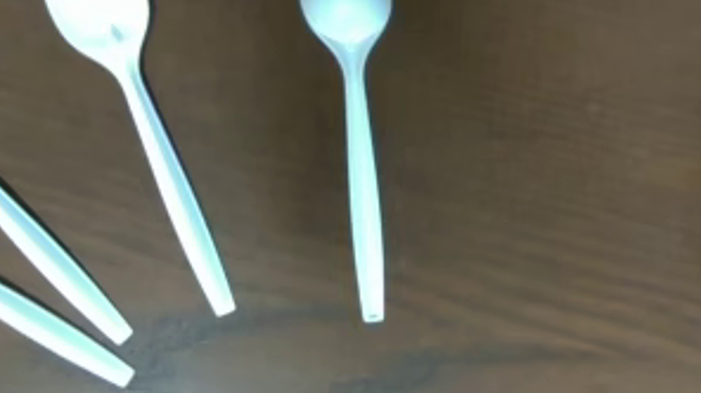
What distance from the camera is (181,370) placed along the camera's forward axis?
0.30 metres

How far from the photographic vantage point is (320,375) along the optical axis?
30.1cm

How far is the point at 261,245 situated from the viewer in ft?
0.99

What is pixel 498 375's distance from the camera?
1.010 feet

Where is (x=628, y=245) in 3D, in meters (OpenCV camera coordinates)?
(0.114, 0.020, 0.318)

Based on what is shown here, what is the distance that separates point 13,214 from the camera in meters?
0.29

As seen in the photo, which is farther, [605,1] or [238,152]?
[605,1]

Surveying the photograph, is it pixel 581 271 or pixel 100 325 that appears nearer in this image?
pixel 100 325

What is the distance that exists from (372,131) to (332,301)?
70mm

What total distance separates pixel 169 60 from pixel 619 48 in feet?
0.61

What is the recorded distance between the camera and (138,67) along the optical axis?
0.996 feet

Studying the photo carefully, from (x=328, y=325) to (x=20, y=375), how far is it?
0.12 m

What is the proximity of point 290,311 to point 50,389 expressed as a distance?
9.6 cm

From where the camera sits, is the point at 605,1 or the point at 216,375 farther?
the point at 605,1

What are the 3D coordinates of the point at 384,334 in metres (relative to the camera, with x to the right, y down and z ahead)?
(0.013, 0.055, 0.305)

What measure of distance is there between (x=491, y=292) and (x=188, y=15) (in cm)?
16.5

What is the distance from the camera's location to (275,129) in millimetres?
308

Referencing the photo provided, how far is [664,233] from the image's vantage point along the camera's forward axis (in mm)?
320

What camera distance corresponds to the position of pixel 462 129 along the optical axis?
31.5cm

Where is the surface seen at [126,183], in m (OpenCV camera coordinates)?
(-0.088, -0.005, 0.300)

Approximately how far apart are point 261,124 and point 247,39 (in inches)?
1.39
